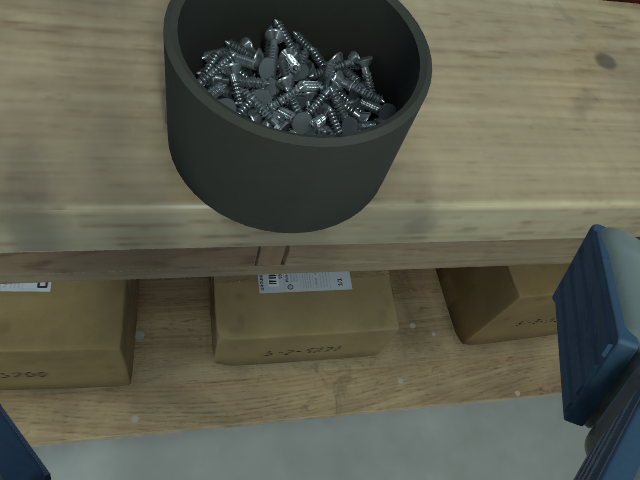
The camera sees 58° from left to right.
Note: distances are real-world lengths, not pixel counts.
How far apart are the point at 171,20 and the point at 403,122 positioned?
7.5 cm

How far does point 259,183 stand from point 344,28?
0.08m

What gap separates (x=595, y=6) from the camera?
0.31 meters

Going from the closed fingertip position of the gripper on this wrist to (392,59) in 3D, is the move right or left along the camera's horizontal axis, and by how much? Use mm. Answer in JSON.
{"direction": "right", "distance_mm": 30}

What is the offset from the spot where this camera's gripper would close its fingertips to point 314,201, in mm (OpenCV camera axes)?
(2, -9, 58)

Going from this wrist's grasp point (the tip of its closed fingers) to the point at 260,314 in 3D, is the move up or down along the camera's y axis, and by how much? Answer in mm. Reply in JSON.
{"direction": "down", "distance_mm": 101}

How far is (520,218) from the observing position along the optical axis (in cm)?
23.6

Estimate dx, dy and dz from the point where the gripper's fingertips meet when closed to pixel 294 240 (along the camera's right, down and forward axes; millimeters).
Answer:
(-6, 3, 99)

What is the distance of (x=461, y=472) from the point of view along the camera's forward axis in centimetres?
105.3

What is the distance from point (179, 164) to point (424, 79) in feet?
0.28

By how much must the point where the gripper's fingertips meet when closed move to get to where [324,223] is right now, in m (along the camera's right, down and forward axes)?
(0.006, -0.002, 0.073)

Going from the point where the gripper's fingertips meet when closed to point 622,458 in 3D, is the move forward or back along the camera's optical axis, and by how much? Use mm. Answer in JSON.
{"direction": "back", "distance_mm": 51}

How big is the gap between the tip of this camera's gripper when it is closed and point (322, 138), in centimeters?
4.1

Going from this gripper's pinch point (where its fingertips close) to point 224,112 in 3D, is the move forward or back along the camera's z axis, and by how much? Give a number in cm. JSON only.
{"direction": "forward", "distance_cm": 3.1}

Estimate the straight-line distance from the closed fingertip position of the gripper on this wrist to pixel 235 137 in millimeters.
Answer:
47

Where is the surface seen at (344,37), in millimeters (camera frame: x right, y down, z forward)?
(9, -77, 219)

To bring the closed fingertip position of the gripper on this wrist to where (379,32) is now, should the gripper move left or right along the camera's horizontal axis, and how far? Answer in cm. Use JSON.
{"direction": "right", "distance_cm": 2.5}

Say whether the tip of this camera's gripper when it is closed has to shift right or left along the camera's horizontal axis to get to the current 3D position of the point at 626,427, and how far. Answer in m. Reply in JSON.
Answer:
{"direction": "right", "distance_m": 0.047}

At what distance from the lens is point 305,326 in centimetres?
76.6

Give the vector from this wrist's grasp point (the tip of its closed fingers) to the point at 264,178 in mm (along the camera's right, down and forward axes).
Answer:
(-13, -15, 46)
